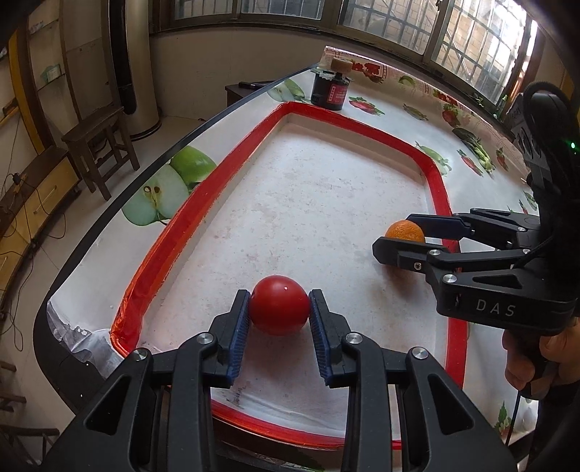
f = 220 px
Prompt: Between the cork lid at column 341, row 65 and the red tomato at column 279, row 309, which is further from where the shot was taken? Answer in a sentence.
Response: Given the red tomato at column 279, row 309 and the cork lid at column 341, row 65, the farther one from the lens is the cork lid.

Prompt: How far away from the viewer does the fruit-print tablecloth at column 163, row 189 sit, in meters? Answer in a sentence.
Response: The depth of the fruit-print tablecloth at column 163, row 189 is 0.158 meters.

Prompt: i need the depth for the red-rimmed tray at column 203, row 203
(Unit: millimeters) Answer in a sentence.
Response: The red-rimmed tray at column 203, row 203 sits 147 millimeters from the camera.

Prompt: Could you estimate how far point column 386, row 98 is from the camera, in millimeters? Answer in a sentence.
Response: The distance from the camera to point column 386, row 98 is 443 millimeters.

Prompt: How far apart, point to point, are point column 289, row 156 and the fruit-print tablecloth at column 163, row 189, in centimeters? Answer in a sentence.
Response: The Euclidean distance from point column 289, row 156 to the fruit-print tablecloth at column 163, row 189 measures 12.8 centimeters.

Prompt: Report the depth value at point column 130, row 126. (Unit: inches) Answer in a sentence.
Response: In camera coordinates, point column 130, row 126 has a depth of 53.5 inches.

